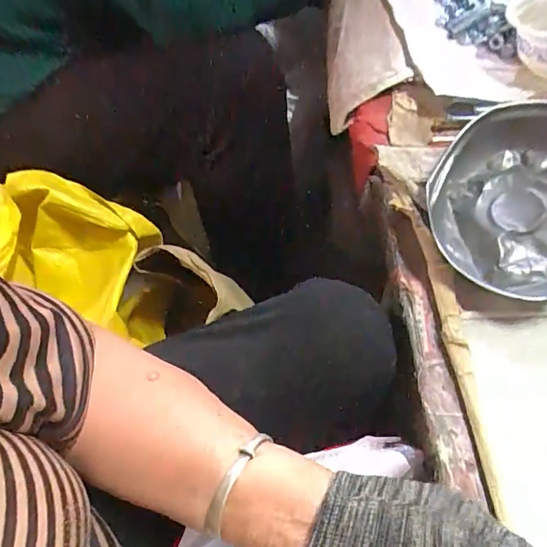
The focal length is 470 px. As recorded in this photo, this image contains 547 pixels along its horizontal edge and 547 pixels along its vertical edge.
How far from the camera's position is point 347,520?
0.210m

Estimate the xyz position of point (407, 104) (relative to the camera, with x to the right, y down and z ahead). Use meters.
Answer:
(0.126, -0.155, 0.467)

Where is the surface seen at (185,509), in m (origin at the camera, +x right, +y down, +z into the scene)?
(-0.050, 0.134, 0.252)

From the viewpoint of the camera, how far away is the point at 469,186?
1.302 ft

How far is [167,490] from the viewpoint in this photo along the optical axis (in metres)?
0.254

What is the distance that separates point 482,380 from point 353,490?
14.3cm

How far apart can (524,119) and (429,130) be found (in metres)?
0.097

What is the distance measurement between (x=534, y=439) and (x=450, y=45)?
0.411 metres

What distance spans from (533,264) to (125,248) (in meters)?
0.478

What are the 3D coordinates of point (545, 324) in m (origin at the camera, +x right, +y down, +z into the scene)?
(0.199, 0.039, 0.338)

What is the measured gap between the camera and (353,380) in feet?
1.984

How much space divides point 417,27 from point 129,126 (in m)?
0.338

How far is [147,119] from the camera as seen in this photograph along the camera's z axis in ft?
1.909

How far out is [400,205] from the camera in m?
0.384

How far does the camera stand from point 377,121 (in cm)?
47.0

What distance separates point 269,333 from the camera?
2.027 feet

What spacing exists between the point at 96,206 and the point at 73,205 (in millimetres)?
25

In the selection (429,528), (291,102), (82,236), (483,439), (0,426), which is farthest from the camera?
(291,102)

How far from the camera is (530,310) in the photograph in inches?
13.57

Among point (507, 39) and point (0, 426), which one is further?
point (507, 39)

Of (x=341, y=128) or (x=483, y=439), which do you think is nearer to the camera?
(x=483, y=439)

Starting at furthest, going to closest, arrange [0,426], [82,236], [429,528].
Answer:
1. [82,236]
2. [0,426]
3. [429,528]

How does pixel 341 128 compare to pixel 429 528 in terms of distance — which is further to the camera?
pixel 341 128
